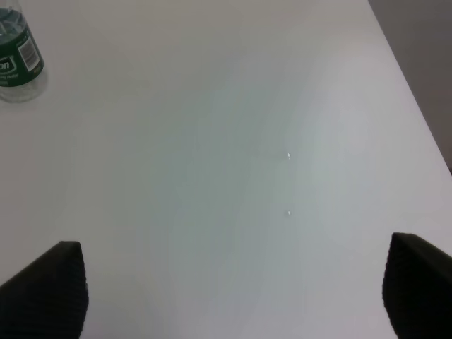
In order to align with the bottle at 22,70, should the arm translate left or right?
Left.

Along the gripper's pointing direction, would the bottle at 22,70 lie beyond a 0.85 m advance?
No.

